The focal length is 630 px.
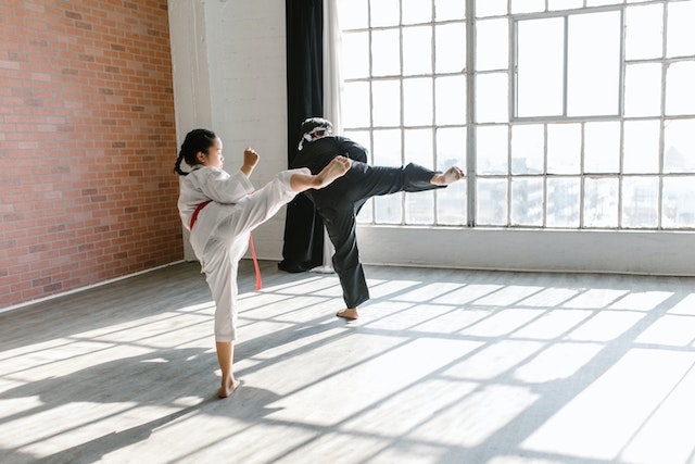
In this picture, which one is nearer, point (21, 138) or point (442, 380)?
point (442, 380)

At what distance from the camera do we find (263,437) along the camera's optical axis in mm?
2646

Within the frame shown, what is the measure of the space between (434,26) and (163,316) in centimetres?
359

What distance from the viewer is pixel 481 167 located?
19.5ft

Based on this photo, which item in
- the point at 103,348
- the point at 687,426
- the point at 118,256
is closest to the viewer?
the point at 687,426

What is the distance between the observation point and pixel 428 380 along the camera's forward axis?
3.21 m

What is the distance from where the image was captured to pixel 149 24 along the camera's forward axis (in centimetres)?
632

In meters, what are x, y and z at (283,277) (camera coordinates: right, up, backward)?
(-0.59, -0.42, -5.87)

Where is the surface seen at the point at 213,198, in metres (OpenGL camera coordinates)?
(-0.64, 0.16, -3.01)

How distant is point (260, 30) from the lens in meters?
6.45

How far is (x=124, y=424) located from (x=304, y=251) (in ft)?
11.1

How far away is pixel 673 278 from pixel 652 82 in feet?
5.49

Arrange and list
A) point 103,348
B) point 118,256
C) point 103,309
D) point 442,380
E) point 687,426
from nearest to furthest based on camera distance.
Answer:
1. point 687,426
2. point 442,380
3. point 103,348
4. point 103,309
5. point 118,256

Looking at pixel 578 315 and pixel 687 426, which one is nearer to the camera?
pixel 687 426

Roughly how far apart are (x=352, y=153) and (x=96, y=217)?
2.79 m

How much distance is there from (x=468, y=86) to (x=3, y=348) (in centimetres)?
433

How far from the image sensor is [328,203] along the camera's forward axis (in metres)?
4.12

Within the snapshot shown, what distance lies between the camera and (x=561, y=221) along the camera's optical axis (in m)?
5.74

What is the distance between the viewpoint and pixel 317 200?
13.6ft

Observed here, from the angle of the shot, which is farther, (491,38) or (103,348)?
(491,38)

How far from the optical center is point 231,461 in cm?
245

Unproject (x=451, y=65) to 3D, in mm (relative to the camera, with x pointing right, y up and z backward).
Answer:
(974, 1560, -5926)

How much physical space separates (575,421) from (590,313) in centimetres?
180
